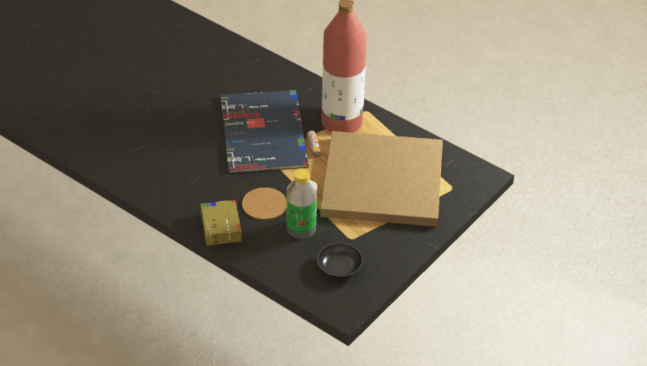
<question>The bottle @ (x=343, y=71) is how far from the camera?</question>
<answer>~294 centimetres</answer>
<question>The box @ (x=220, y=223) is how far from the camera?</question>
<answer>~282 centimetres</answer>
<question>The bowl @ (x=339, y=260) is how far from the camera?</question>
<answer>~279 centimetres</answer>
<question>The book @ (x=263, y=131) is how far from the camera?</question>
<answer>~305 centimetres</answer>
<question>The spot at (x=576, y=355) is how far from the camera?</question>
<answer>~341 centimetres</answer>
<question>The spot at (x=426, y=223) is how far from the camera?</question>
<answer>~286 centimetres</answer>
<question>Which is at a greater distance from the camera, the spot at (x=323, y=109) or the spot at (x=490, y=26)?</question>
<answer>The spot at (x=490, y=26)</answer>
<question>How far off is the spot at (x=175, y=248) from whoever took this picture?</question>
<answer>~364 centimetres</answer>
